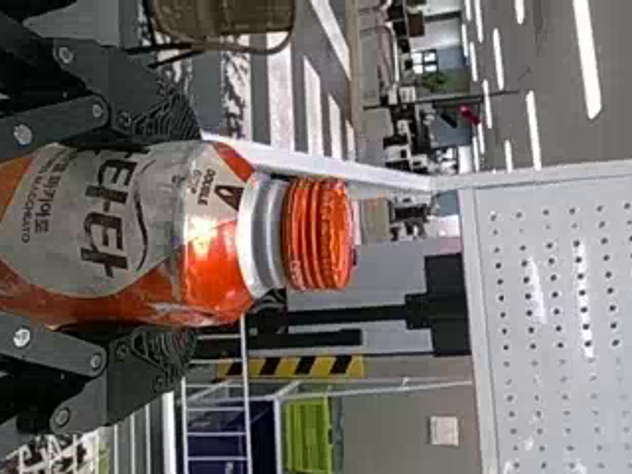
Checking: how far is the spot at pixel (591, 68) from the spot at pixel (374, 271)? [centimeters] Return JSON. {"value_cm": 313.4}
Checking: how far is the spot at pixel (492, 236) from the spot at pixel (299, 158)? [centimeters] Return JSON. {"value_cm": 21.7}
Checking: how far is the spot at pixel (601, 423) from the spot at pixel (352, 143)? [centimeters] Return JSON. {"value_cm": 638.1}
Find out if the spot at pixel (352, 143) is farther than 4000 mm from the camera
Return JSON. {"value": true}
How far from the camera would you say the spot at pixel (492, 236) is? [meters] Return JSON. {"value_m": 0.413}
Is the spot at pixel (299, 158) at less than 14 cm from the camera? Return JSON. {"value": false}
